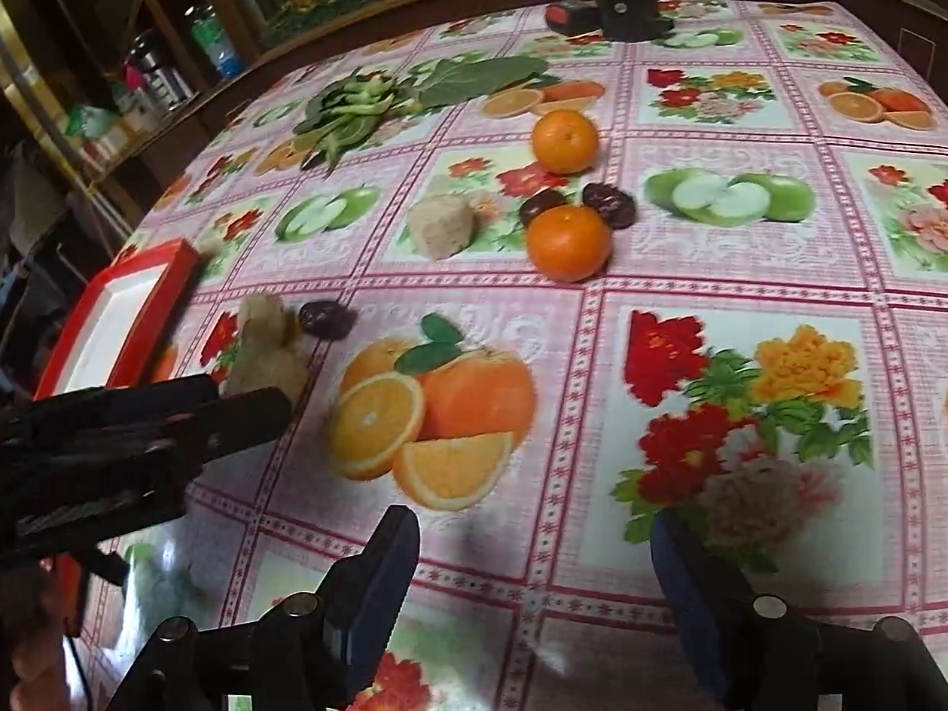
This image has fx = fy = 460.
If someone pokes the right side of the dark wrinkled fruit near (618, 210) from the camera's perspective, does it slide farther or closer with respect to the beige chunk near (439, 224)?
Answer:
Closer.
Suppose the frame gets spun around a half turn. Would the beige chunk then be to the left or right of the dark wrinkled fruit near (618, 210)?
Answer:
Right.
